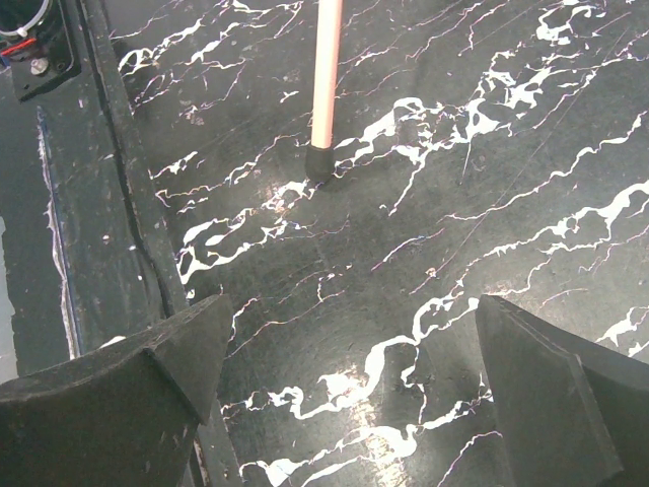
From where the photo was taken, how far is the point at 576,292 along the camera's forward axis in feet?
0.793

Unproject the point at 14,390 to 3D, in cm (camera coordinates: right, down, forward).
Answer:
(-5.0, 2.4, 7.5)

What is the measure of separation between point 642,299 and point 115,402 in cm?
26.0

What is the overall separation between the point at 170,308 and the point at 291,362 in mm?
107

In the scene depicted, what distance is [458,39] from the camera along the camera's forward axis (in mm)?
318

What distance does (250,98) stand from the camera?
1.192 ft

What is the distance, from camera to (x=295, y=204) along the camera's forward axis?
0.320 metres

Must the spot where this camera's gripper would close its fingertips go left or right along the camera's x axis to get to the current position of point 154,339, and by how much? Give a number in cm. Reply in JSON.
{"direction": "left", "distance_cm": 4.9}

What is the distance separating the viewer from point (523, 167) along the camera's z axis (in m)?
0.273

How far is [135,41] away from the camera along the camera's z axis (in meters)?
0.432

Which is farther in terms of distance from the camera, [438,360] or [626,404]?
[438,360]

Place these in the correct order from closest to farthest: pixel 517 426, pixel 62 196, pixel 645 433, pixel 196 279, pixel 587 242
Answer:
1. pixel 645 433
2. pixel 517 426
3. pixel 587 242
4. pixel 196 279
5. pixel 62 196

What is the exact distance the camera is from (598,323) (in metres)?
0.233

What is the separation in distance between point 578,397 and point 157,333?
0.304 feet

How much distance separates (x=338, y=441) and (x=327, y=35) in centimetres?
24.1

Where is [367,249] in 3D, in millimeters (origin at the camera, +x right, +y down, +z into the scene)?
(29, 4, 291)

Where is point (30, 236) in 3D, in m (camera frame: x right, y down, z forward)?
(-0.250, -0.005, 0.393)

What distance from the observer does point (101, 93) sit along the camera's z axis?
16.83 inches

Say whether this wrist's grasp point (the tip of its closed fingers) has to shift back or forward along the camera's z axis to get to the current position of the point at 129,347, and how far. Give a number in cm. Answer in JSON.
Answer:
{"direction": "back", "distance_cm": 4.8}

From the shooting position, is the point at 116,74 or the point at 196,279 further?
the point at 116,74

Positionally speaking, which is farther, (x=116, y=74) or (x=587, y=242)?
(x=116, y=74)

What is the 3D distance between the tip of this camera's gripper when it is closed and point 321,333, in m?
0.141

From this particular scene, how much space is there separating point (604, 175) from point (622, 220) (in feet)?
0.101

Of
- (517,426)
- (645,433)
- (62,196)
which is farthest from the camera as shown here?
(62,196)

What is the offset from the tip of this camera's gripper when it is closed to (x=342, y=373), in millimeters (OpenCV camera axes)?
(1, 60, 123)

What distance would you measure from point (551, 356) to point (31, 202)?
0.444 meters

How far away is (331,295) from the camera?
29.0 centimetres
